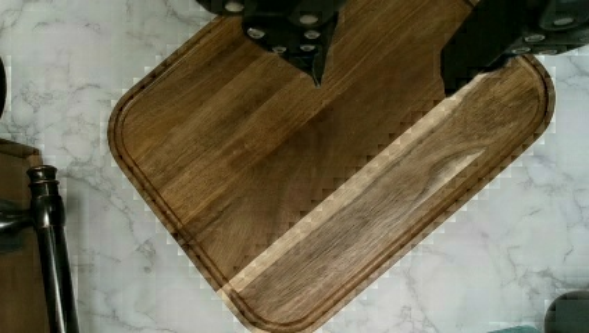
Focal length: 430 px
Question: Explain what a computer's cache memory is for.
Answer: Cache memory keeps frequently used data close to the processor so it can be accessed quickly.

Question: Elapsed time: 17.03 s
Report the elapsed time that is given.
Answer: The elapsed time is 17.03 s.

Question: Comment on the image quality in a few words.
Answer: Somewhat soft, with blocky compression artifacts.

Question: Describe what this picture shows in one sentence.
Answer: A wooden cutting board with a groove around its edge lies on a marble-patterned surface beneath black gripper fingers, with a few other objects partly visible at the edges.

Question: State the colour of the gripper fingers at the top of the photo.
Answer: The gripper fingers are black.

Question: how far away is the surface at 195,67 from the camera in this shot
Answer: ~0.459 metres

